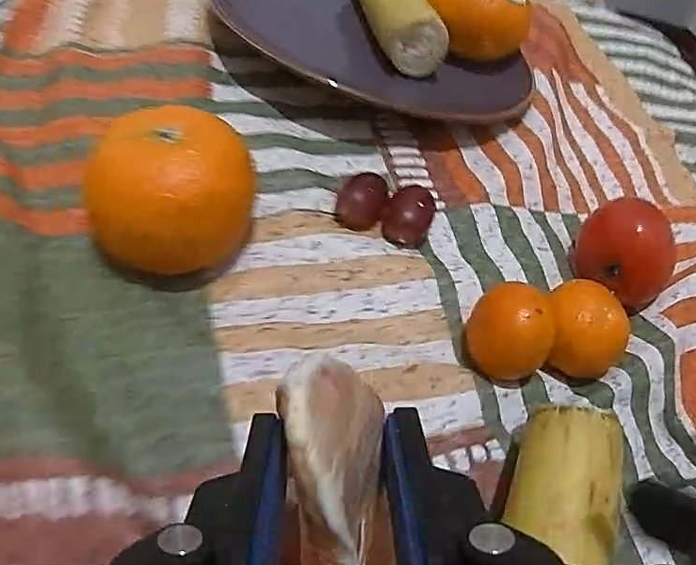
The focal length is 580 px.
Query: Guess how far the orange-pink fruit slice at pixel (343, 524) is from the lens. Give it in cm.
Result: 9.7
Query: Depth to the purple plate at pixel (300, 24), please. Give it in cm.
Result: 30.0
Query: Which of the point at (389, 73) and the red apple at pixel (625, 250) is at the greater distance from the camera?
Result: point at (389, 73)
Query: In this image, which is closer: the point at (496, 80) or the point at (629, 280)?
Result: point at (629, 280)
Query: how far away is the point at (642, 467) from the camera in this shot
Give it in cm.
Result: 19.2
